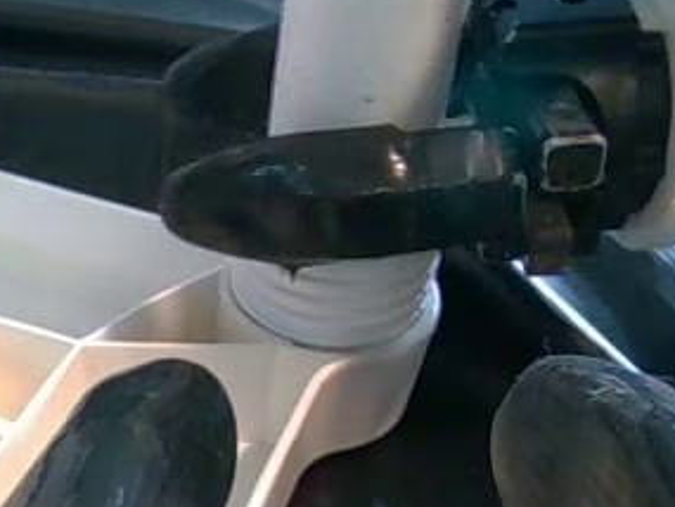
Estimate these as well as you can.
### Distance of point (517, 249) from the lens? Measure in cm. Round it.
Estimated at 21 cm.

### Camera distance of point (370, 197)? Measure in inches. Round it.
Roughly 7 in.

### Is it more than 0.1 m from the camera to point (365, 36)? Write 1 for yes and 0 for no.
1

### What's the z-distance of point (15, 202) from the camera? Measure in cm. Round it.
Estimated at 24 cm.

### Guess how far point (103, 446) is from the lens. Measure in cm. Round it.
That's 8 cm.

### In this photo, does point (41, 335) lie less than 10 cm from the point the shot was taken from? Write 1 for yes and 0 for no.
0

